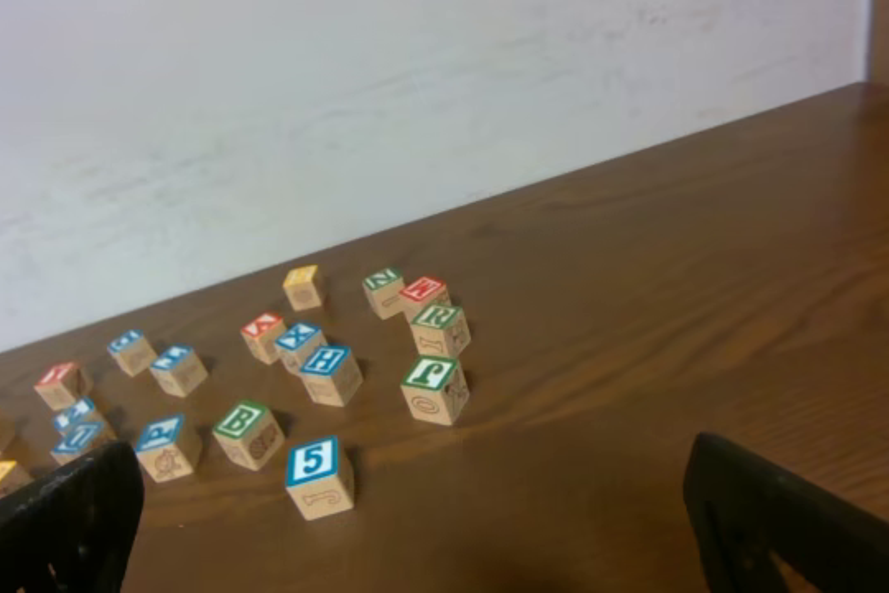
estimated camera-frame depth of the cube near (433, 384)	12.8 inches
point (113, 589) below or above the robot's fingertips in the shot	below
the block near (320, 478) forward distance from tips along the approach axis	5.9 inches
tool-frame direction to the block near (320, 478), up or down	down
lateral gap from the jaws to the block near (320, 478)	left: 1.8 inches
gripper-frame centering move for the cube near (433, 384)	right: 0.6 inches and down: 4.5 inches
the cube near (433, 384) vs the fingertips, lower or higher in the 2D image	higher
